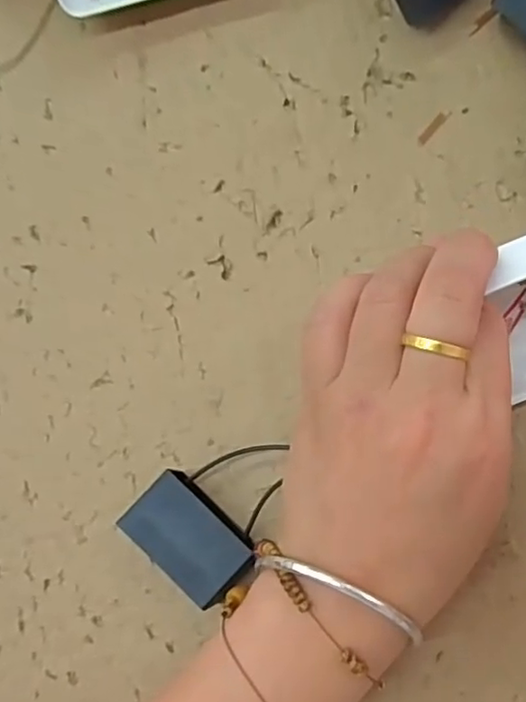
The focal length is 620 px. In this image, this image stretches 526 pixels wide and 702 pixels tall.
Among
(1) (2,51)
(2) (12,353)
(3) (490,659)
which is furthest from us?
(1) (2,51)

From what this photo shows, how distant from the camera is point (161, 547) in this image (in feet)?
0.772

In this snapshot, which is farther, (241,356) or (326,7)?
(326,7)

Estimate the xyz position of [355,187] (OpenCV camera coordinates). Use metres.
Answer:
(0.040, -0.067, 0.270)

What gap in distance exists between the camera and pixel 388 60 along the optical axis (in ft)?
0.916

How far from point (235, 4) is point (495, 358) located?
0.213m

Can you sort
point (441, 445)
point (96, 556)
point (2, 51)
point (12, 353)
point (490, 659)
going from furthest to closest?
point (2, 51) > point (12, 353) > point (96, 556) > point (490, 659) > point (441, 445)

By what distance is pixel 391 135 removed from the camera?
0.271 metres

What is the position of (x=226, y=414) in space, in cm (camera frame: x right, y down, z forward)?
(-1.4, 2.7, 26.0)

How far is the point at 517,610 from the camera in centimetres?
21.6

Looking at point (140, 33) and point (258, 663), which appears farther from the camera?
point (140, 33)

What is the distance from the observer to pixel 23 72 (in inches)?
12.49

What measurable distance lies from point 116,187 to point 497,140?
0.164m

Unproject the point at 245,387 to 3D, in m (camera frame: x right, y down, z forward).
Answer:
(-0.006, 0.016, 0.261)

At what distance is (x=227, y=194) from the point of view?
0.281 metres

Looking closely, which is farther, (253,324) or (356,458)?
(253,324)

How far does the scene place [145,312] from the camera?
278mm

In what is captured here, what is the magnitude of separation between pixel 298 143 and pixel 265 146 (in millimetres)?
14

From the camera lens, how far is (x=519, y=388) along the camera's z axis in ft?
0.732

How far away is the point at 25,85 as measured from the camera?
0.315 metres

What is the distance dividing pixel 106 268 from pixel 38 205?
0.043m

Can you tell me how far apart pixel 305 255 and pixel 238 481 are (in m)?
0.098

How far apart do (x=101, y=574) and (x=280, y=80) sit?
0.725 ft
